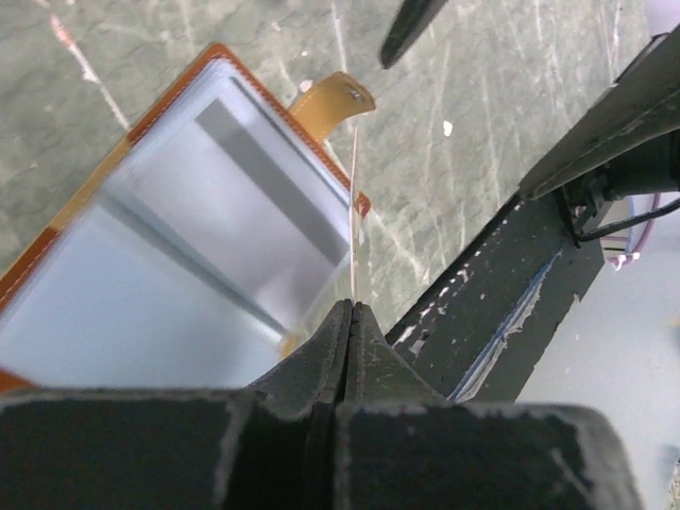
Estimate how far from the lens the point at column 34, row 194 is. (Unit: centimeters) Close to 15.8 centimeters.
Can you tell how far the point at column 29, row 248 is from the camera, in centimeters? It's about 14.5 centimeters away.
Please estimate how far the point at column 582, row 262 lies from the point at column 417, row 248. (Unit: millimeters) 215 millimeters
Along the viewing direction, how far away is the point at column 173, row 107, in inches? The depth is 6.9 inches.
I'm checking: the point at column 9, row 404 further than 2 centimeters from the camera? Yes
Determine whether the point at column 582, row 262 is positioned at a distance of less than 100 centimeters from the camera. Yes
